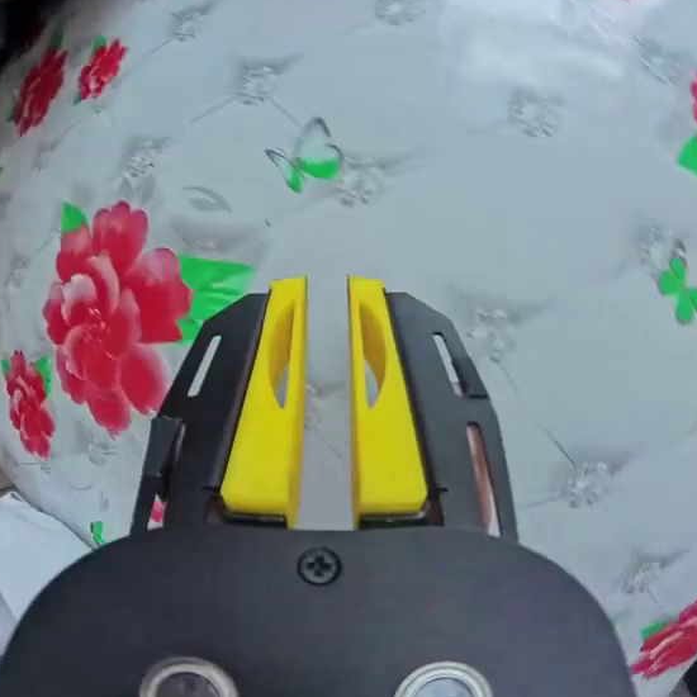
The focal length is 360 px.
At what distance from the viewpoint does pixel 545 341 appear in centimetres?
14.6

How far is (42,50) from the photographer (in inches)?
9.20

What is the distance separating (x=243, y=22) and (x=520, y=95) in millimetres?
186

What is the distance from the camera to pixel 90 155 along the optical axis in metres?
0.206

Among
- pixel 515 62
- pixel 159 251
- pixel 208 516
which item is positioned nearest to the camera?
pixel 208 516

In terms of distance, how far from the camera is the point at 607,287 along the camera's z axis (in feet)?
0.444

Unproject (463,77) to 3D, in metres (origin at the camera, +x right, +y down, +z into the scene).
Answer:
(0.061, -0.129, 0.138)

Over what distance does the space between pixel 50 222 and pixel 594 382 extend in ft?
1.324

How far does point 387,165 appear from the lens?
0.154m

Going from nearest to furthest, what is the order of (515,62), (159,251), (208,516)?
(208,516) → (515,62) → (159,251)

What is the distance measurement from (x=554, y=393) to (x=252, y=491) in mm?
139

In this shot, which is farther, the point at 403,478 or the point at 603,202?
the point at 603,202

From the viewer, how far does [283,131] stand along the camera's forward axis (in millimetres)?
165

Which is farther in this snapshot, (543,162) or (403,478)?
(543,162)

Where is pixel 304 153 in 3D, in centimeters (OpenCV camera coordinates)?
(-2.1, -9.9, 16.4)

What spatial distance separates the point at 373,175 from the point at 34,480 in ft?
1.385

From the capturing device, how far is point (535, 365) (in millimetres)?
149

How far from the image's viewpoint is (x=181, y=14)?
0.176 m

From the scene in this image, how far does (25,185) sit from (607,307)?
0.481 metres

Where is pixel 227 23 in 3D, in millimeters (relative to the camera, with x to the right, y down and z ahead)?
(-79, -221, 168)

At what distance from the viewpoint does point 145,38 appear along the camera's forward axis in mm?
184

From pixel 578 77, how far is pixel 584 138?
3.4 cm
